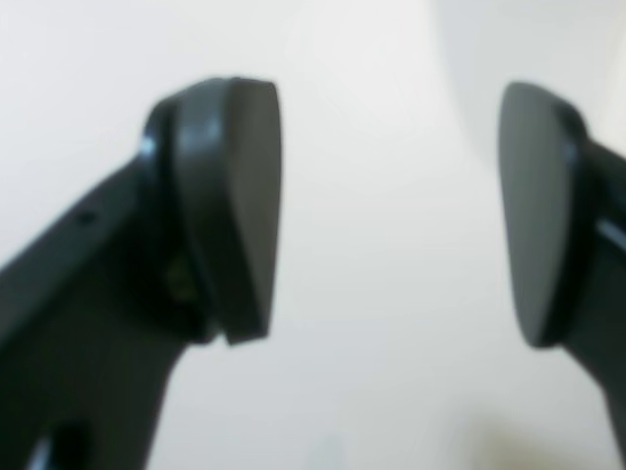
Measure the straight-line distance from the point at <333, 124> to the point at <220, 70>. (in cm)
about 4.4 centimeters
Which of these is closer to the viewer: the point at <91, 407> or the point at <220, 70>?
the point at <91, 407>
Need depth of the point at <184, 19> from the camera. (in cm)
about 22.3 centimeters
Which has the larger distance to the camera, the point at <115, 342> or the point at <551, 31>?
the point at <551, 31>
